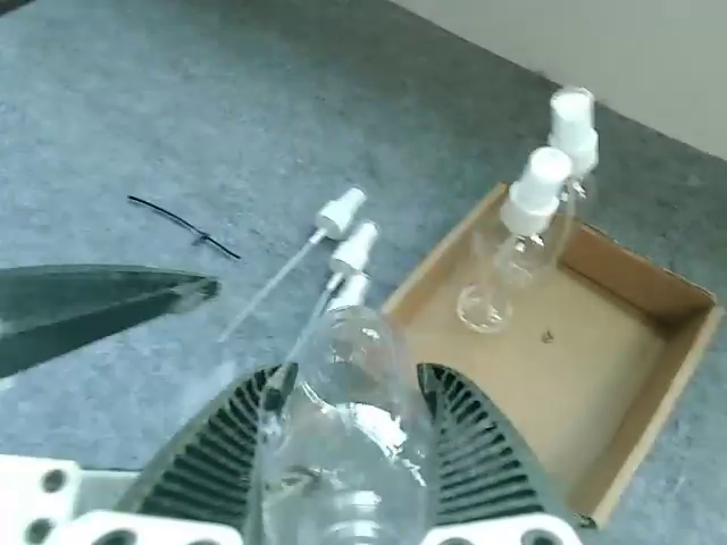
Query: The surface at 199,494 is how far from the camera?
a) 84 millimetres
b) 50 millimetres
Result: a
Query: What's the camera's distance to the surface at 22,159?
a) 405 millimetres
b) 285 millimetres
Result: a
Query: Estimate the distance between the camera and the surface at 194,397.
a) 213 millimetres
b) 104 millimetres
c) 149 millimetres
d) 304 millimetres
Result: d
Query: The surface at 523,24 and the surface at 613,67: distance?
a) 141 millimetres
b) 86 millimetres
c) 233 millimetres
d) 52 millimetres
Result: b
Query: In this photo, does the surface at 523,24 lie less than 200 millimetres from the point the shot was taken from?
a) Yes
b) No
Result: b
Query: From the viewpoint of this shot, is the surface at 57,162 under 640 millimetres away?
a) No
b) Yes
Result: b
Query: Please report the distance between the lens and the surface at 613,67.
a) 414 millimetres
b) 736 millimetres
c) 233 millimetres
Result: a
